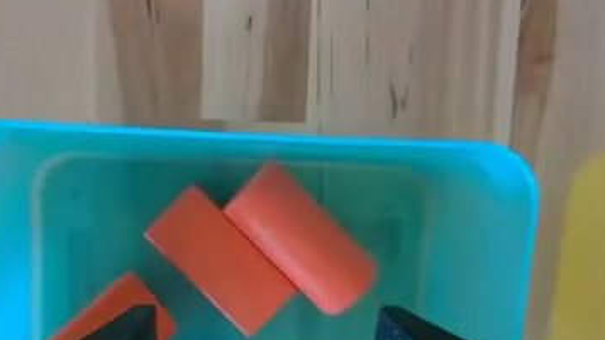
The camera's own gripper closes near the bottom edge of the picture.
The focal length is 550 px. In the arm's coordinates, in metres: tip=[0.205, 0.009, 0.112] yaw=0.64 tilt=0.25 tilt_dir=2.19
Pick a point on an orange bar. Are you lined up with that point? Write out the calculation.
Orange bar: pixel (273, 210)
Spot straight below the gripper: (251, 259)
Error right in the image: about 0.008 m
Error up in the image: about 0.019 m
Image right, in the arm's axes = (cos(yaw), sin(yaw)) = (cos(0.64), sin(0.64)) = (0.802, 0.597)
Image up, in the arm's axes = (-sin(yaw), cos(yaw)) = (-0.597, 0.802)
Move = error right * image right + error up * image up = 0.008 * (0.802, 0.597) + 0.019 * (-0.597, 0.802) = (-0.005, 0.020) m
Goal = tip + move = (0.205, 0.009) + (-0.005, 0.020) = (0.200, 0.029) m
Distance to move = sqrt((-0.005)^2 + 0.020^2) = 0.021 m
Lined up (within 0.02 m)? 0.021 >= 0.02, so no
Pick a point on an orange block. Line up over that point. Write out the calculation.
Orange block: pixel (194, 234)
Spot straight below the gripper: (251, 259)
Error right in the image: about -0.022 m
Error up in the image: about 0.010 m
Image right, in the arm's axes = (cos(yaw), sin(yaw)) = (cos(0.64), sin(0.64)) = (0.802, 0.597)
Image up, in the arm's axes = (-sin(yaw), cos(yaw)) = (-0.597, 0.802)
Move = error right * image right + error up * image up = -0.022 * (0.802, 0.597) + 0.010 * (-0.597, 0.802) = (-0.024, -0.005) m
Goal = tip + move = (0.205, 0.009) + (-0.024, -0.005) = (0.181, 0.004) m
Distance to move = sqrt((-0.024)^2 + (-0.005)^2) = 0.025 m
Lined up before the move (within 0.02 m)? 0.025 >= 0.02, so no
